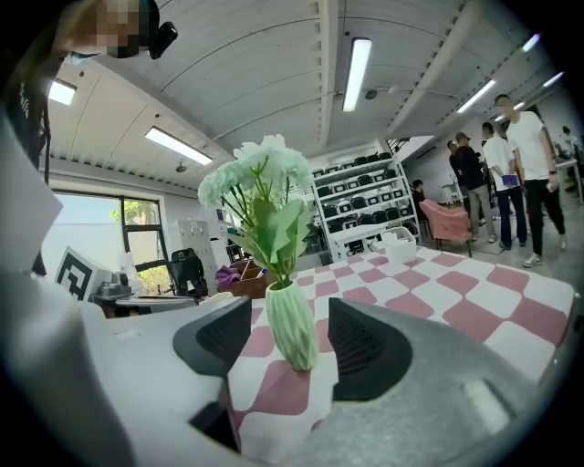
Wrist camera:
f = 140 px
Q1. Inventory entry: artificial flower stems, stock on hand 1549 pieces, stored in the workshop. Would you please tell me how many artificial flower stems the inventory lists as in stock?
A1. The inventory lists 1549 pieces in stock.

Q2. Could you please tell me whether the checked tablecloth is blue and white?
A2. No, it's pink and white.

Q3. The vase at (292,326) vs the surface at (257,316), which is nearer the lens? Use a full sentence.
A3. Between the vase at (292,326) and the surface at (257,316), the one that comes first in depth is the vase at (292,326).

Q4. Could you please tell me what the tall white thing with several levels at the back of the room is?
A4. A shelving unit

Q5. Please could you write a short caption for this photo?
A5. Gripper reaching for a vase of flowers

